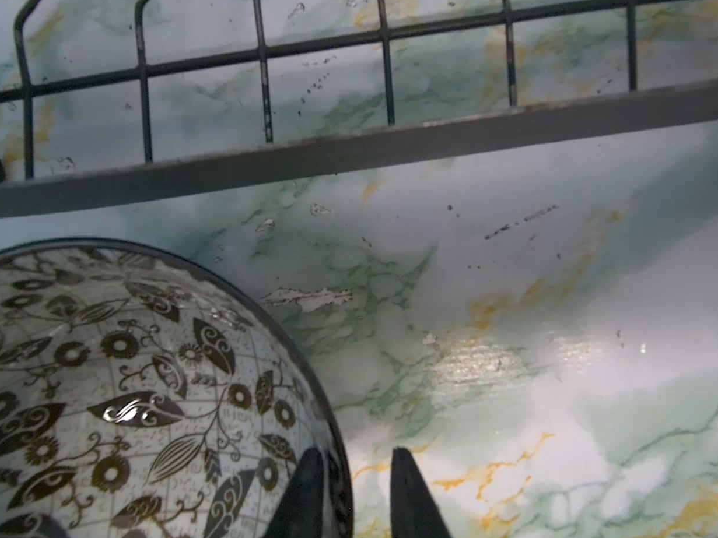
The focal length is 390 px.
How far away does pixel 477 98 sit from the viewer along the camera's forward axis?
13.0 centimetres

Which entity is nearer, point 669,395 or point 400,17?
point 400,17

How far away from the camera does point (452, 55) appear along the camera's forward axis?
12.8cm

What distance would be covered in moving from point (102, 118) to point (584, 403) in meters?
0.19

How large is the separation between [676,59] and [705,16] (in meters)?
0.01

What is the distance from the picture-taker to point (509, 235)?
139mm

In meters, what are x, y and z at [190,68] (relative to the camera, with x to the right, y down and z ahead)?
(-0.056, -0.062, 0.125)

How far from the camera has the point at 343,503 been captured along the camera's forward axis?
92 millimetres

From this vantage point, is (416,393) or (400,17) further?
(416,393)

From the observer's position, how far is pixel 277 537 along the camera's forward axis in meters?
0.07

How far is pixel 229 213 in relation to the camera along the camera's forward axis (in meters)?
0.14

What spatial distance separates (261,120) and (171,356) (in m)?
0.08

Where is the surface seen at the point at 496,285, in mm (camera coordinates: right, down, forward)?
(49, 5, 142)

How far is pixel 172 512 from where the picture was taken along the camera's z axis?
0.14m

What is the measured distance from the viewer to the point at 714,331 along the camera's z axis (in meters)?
0.15

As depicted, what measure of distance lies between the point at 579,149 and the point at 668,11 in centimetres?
4.9

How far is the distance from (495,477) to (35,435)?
157 mm

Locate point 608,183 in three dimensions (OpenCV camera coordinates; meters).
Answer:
(0.086, -0.028, 0.138)

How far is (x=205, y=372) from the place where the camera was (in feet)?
0.45

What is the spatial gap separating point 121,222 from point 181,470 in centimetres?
8.4

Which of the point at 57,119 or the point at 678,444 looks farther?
the point at 678,444
